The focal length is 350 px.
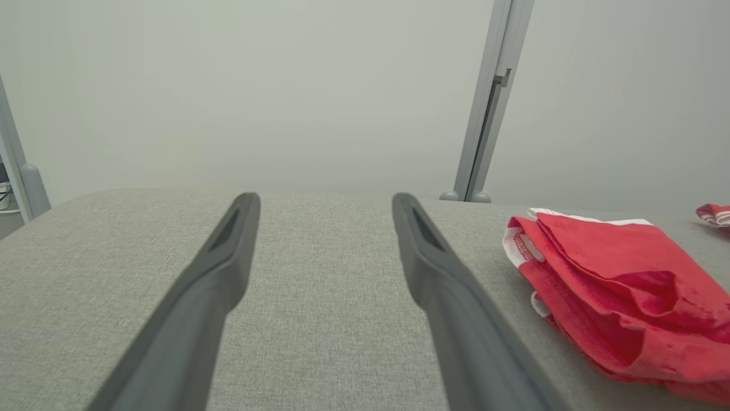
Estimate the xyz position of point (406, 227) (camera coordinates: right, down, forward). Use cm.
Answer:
(1.0, 0.6, 9.2)

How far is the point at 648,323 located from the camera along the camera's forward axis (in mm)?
205

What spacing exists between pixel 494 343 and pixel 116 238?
0.40 metres

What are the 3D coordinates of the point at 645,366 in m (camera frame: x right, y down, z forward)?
(0.143, 0.082, 0.189)

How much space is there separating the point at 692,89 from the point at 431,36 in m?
0.53

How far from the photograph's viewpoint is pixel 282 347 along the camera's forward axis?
0.800 feet

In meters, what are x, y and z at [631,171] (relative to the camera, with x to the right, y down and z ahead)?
(0.571, -0.074, 0.776)

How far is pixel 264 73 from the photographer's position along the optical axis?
2.159 ft

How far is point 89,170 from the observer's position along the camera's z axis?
2.492ft

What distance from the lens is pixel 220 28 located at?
2.010 feet

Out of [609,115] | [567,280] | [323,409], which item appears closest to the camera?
[323,409]

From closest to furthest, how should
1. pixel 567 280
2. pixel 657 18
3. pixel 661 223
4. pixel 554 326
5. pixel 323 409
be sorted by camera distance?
pixel 323 409 → pixel 567 280 → pixel 554 326 → pixel 661 223 → pixel 657 18

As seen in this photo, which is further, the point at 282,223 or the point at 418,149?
the point at 418,149

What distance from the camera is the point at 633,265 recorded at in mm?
270

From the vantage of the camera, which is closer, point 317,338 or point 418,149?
point 317,338

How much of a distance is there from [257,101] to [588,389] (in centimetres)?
66.7

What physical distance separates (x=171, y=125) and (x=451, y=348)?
80.0 centimetres

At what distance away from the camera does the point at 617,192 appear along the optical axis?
0.80 metres

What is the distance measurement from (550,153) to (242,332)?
723 millimetres

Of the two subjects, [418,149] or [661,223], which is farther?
[418,149]

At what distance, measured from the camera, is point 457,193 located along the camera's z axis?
0.79 m

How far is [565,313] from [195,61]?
0.71m

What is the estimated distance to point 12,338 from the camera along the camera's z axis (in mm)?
225
